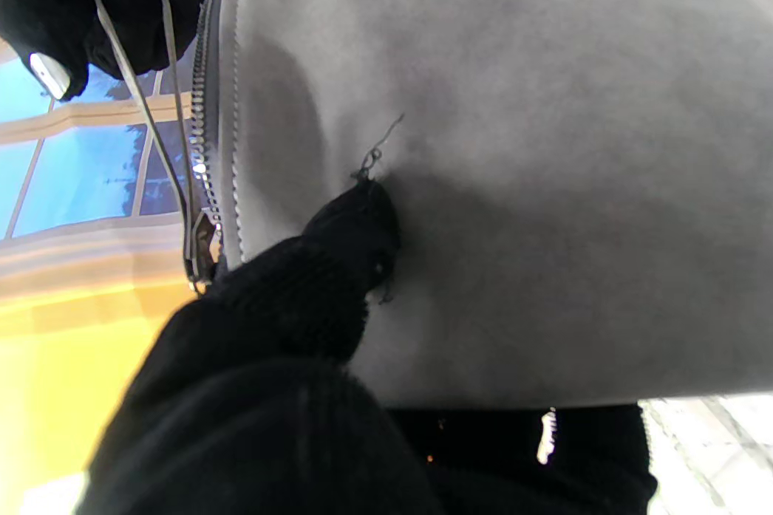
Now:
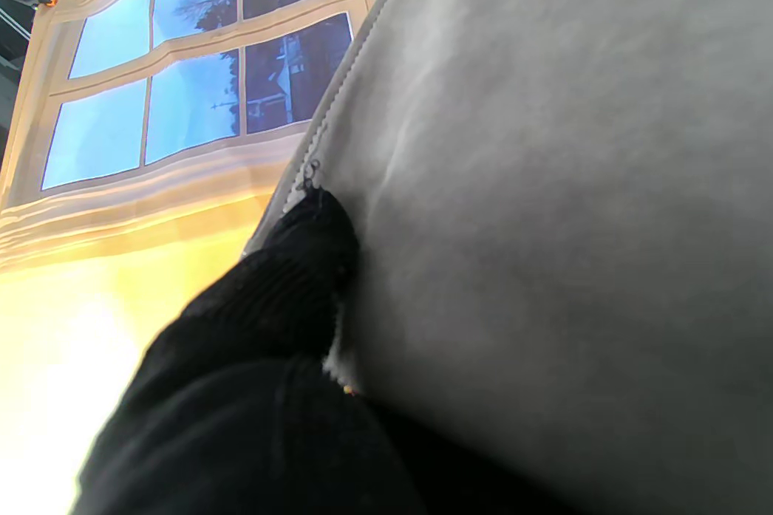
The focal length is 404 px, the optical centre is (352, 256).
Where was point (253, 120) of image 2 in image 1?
[149, 201]
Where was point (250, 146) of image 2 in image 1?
[139, 230]
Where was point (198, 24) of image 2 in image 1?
[108, 92]
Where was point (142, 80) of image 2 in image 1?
[31, 142]
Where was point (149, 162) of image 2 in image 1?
[17, 235]
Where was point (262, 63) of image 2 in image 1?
[171, 142]
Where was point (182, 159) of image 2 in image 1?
[57, 236]
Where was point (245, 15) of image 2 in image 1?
[162, 91]
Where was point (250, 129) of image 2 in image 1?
[143, 211]
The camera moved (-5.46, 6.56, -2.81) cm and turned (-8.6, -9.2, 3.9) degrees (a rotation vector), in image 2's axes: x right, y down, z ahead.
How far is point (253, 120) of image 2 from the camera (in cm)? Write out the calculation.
Same point in image 1: (149, 201)
Lens distortion: small
Corrected for the turn = (149, 201) rotated by (8.6, 9.2, -3.9) degrees = (215, 155)
Shift in x = 215 − 253 = -38 px
Pixels from centre = 215 − 352 = -137 px
Depth = (focal length × move right − pixels from centre × move ahead) / shift = (404 × (-5.46) − (-137) × (-2.81)) / (-38) = (-2205.84 − 384.97) / (-38) = -2590.81 / (-38) = 68.2 cm
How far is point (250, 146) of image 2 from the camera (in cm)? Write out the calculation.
Same point in image 1: (139, 230)
Lens distortion: small
Corrected for the turn = (139, 230) rotated by (8.6, 9.2, -3.9) degrees = (210, 184)
Shift in x = 210 − 250 = -40 px
Pixels from centre = 210 − 352 = -142 px
Depth = (focal length × move right − pixels from centre × move ahead) / shift = (404 × (-5.46) − (-142) × (-2.81)) / (-40) = (-2205.84 − 399.02) / (-40) = -2604.86 / (-40) = 65.1 cm
